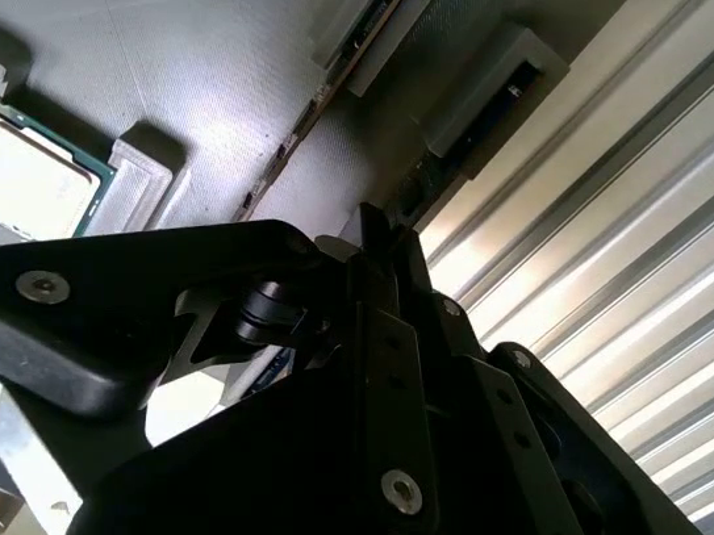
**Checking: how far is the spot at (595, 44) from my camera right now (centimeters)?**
14.2

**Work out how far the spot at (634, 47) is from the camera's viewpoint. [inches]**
5.6

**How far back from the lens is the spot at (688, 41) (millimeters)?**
142

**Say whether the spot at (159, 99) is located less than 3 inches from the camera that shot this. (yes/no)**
No

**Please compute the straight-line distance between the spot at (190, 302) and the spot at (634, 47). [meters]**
0.136

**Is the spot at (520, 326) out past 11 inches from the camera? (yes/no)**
No

